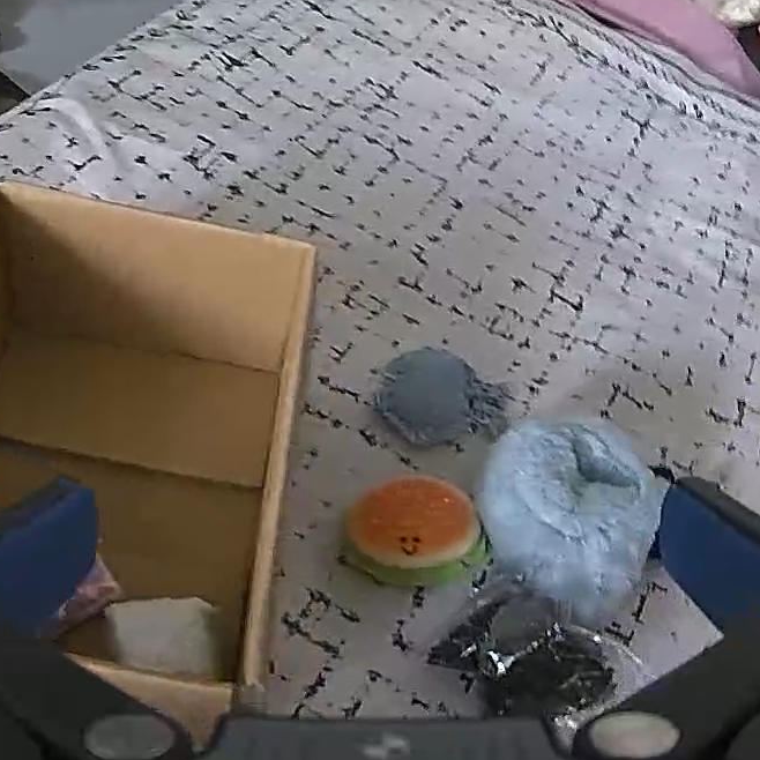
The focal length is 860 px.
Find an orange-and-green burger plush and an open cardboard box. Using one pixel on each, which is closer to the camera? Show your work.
Orange-and-green burger plush: pixel (416, 533), depth ≈ 35.5 cm
Open cardboard box: pixel (116, 365), depth ≈ 40.2 cm
Depths: 35.5 < 40.2
Closer to the camera: orange-and-green burger plush
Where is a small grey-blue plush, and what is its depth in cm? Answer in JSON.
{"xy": [433, 394], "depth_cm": 42.9}
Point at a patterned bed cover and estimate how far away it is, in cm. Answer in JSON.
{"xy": [625, 202], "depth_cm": 60.0}
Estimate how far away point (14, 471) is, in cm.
35.2
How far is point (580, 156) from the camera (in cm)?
62.8
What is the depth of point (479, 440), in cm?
42.6
